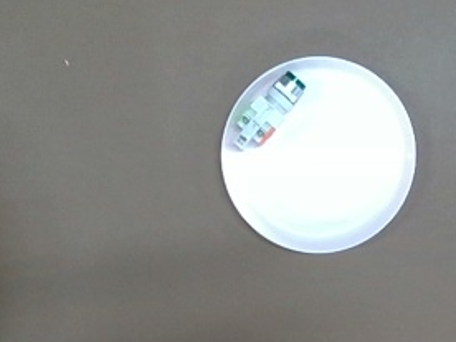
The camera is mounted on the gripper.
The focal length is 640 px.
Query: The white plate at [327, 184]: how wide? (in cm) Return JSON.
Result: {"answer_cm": 18.4}
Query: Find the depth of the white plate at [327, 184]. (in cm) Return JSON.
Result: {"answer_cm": 62.3}
